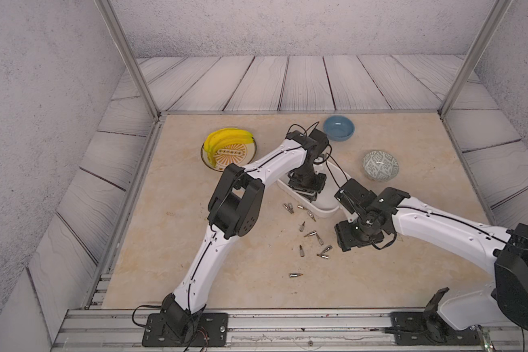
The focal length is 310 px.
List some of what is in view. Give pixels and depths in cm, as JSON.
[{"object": "silver bit cluster", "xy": [310, 214], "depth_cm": 93.9}, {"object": "yellow banana bunch", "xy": [216, 139], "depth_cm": 107.5}, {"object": "blue ceramic bowl", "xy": [337, 127], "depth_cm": 116.2}]
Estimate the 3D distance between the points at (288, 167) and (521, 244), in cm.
43.5
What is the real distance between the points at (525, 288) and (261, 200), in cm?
43.4
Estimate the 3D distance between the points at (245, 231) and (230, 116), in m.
0.682
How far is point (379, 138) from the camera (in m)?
1.154
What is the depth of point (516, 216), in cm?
90.0
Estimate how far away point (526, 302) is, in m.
0.413
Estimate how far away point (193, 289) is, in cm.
63.3
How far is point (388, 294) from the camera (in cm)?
80.3
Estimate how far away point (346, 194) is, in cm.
68.7
